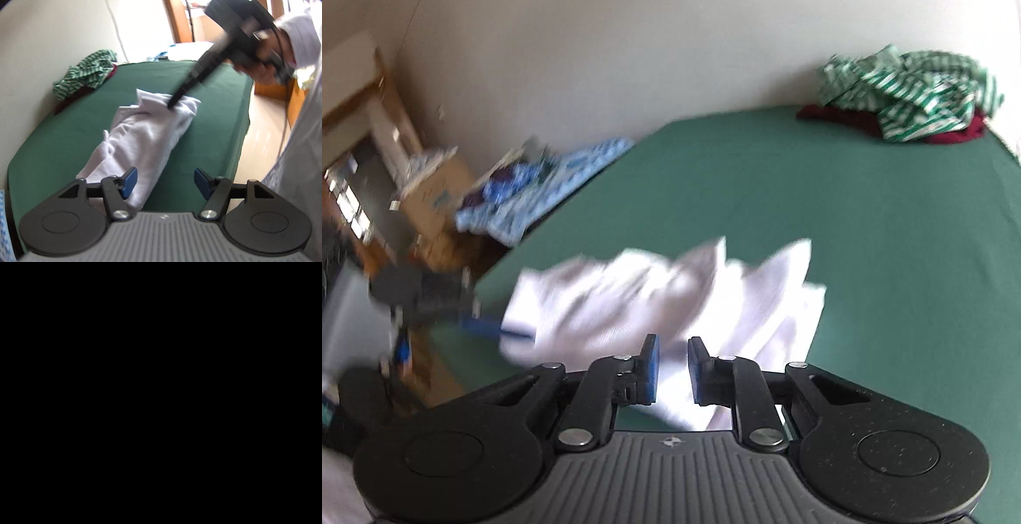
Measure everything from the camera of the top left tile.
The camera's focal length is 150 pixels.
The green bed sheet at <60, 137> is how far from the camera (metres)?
0.402 metres.

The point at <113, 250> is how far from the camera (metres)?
0.038 metres.

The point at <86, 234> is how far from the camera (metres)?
0.042 metres.

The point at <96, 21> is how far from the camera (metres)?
0.636 metres.

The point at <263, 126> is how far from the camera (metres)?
1.163 metres.

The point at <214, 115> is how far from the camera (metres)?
0.282 metres.

